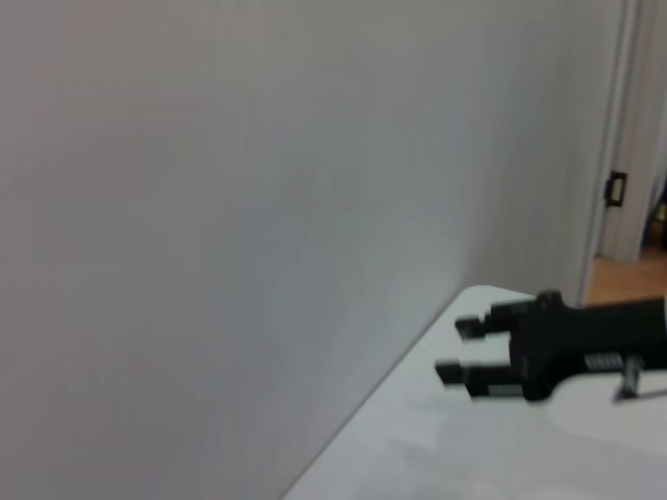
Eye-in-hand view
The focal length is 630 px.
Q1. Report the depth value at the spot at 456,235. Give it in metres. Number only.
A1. 0.615

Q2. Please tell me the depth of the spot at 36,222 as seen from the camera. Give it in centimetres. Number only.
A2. 25.7

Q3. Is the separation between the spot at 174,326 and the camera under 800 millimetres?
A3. Yes.

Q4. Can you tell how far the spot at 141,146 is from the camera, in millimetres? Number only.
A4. 287

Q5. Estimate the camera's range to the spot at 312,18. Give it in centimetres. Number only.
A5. 35.3

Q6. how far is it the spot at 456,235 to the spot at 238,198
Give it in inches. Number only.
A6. 12.6

